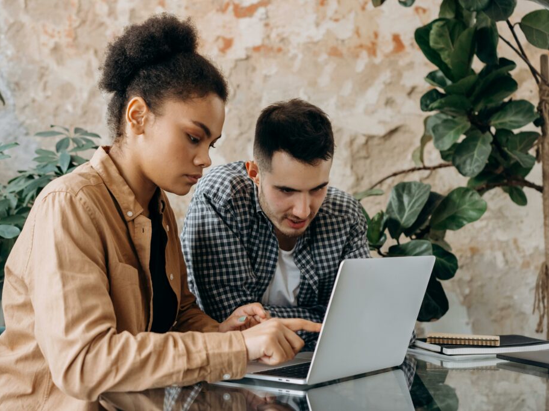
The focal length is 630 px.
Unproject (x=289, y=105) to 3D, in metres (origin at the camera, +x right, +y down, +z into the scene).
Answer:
(0.04, -0.30, 1.87)

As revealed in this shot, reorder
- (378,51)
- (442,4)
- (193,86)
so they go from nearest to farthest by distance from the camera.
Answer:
(193,86), (442,4), (378,51)

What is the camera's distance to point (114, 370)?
3.54ft

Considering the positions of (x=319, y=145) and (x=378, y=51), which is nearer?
(x=319, y=145)

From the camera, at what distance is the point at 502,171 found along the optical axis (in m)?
2.48

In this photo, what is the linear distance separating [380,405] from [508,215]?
2.03 meters

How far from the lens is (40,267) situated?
1144mm

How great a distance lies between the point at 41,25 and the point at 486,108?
1.99m

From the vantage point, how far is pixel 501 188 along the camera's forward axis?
2.86m

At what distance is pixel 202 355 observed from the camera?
1.14m

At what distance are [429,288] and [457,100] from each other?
0.71 metres

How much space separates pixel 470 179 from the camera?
2.51 metres

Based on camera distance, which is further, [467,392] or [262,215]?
[262,215]

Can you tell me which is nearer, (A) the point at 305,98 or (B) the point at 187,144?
(B) the point at 187,144

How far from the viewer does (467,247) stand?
9.56ft

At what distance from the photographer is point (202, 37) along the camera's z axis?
9.72 feet

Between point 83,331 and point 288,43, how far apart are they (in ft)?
7.06

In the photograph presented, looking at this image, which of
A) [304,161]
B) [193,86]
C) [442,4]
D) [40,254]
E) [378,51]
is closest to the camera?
[40,254]

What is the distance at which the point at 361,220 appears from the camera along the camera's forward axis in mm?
2069

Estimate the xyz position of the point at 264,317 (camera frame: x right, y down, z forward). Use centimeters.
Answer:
(-2, 26, 148)

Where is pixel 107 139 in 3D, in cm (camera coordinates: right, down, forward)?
(-78, -31, 296)

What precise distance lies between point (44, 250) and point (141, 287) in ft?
0.92

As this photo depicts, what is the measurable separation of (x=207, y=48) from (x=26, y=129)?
0.91 metres
